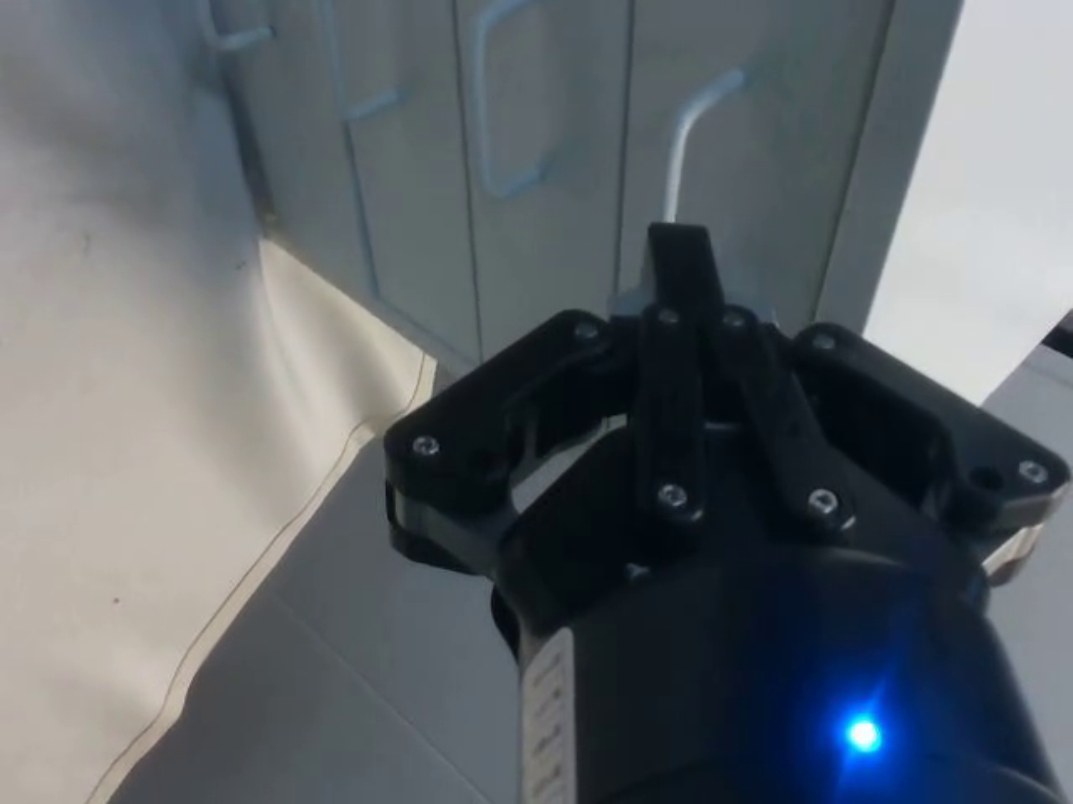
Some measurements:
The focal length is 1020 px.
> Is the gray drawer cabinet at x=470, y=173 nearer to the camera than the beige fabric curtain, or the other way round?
the gray drawer cabinet
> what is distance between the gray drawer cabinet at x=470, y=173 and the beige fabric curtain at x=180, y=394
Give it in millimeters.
~266 mm
